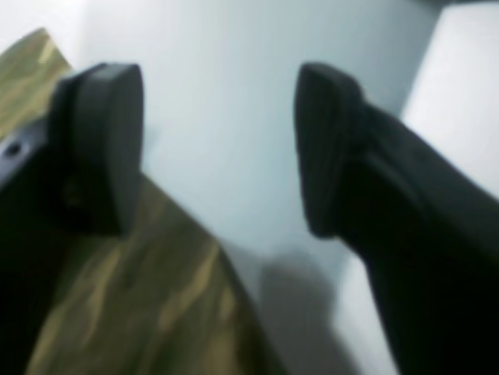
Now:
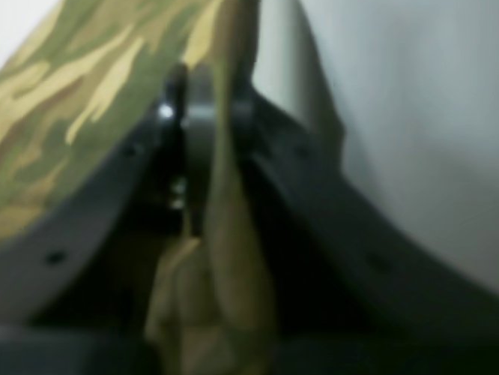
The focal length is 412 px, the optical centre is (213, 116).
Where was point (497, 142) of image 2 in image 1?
[165, 185]
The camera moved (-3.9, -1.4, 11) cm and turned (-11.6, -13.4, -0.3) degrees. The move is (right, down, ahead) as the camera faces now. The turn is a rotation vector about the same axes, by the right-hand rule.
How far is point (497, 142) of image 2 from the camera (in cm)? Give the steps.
Same point in image 1: (165, 185)
Lens distortion: small
Without the rotation = (165, 185) rotated by (11.6, 13.4, 0.3) degrees = (262, 101)
Disparity in x = 262 - 497 = -235 px
Pixels from centre = 262 - 213 = 49 px
Depth = (focal length * move right - pixels from centre * move ahead) / disparity = (412 * (-3.9) - 49 * 11) / (-235) = (-1606.8 - 539) / (-235) = -2145.8 / (-235) = 9.1 cm
